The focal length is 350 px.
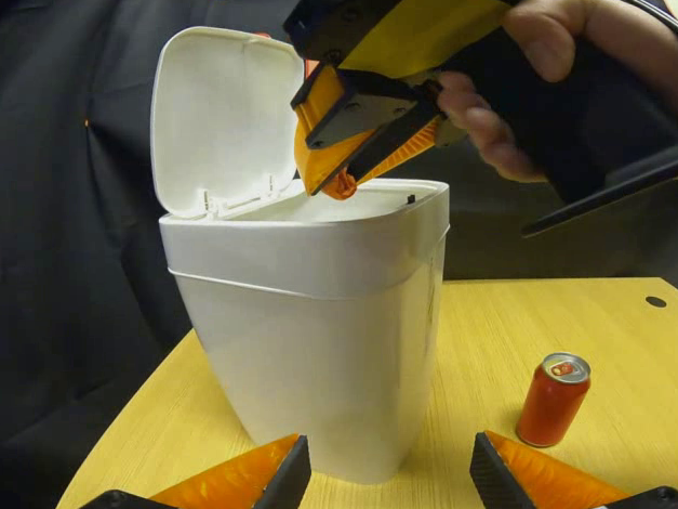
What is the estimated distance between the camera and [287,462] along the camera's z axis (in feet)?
0.348

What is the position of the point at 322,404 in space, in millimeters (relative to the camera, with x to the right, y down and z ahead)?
(-15, 119, 225)

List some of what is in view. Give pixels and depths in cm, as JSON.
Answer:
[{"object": "pop can", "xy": [553, 400], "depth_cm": 24.6}]

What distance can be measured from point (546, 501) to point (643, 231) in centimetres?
79.5

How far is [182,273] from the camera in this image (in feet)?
0.752

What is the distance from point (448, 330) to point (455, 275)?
18.8 cm

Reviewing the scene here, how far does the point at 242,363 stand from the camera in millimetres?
243

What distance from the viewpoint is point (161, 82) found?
20.0 centimetres

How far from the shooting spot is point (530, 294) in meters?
0.598

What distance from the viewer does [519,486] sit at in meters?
0.074

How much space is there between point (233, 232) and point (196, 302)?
0.269 feet

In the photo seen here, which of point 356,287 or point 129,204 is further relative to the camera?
point 129,204

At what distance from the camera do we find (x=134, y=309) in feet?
2.252

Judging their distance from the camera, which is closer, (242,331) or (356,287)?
(356,287)

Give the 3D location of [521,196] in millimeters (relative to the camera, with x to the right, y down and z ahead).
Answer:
(326, -131, 563)

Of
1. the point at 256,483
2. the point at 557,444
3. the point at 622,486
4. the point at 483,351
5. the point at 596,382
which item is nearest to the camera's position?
the point at 256,483

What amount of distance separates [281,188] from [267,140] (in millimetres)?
62

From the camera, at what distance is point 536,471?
0.264 feet
